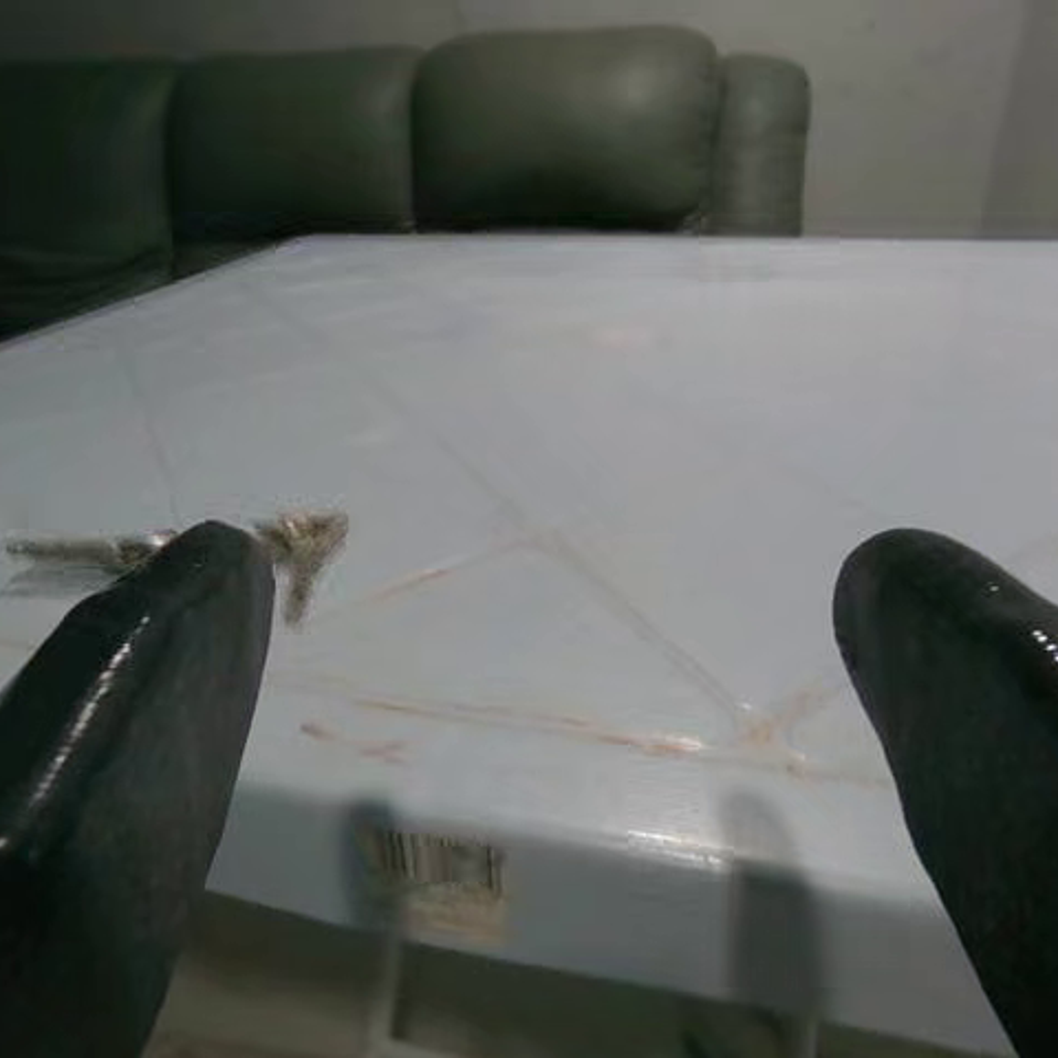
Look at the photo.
Tell me the width of the barcode sticker in the real world. Measure in inches. 1.1 inches
distance camera the barcode sticker
Measure in inches. 7.0 inches
